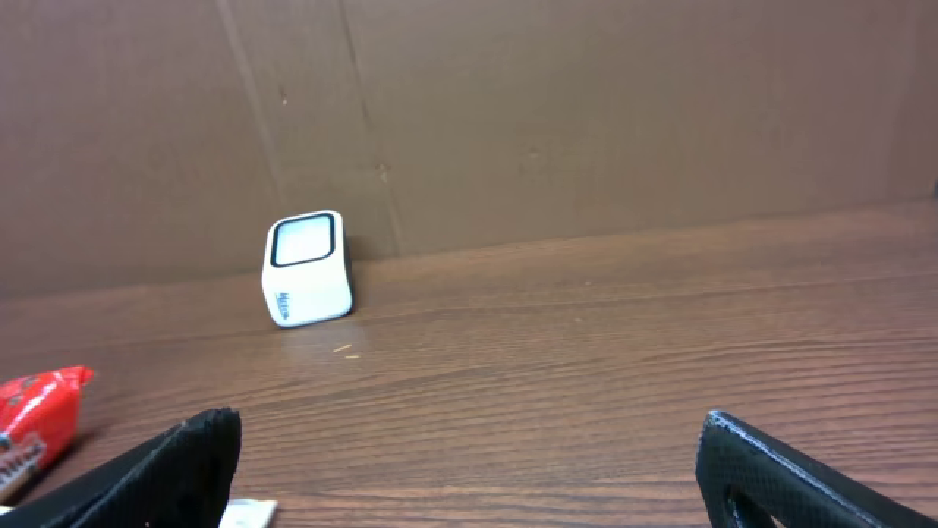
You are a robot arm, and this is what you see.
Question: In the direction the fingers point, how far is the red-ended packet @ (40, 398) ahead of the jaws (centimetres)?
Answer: approximately 21.2 cm

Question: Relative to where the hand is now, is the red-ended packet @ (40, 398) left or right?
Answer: left

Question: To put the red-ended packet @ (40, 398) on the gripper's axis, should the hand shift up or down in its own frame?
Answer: down

